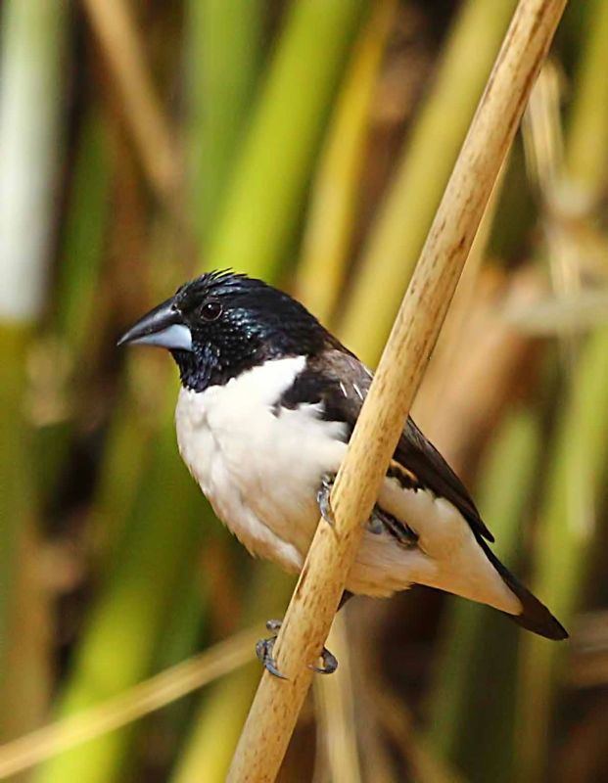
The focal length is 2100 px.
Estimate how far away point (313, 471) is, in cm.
43.2
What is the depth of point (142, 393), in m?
0.624
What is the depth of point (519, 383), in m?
0.597
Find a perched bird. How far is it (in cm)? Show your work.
Position in the image: (299, 451)
Edge pixels: (158, 306), (565, 635)
Span in the image = √((565 - 158)² + (635 - 306)²) = 523 px
Physical span ≈ 11.3 cm
Depth = focal length · physical span / span in the image = 2100 · 11.3 / 523 = 45.4 cm
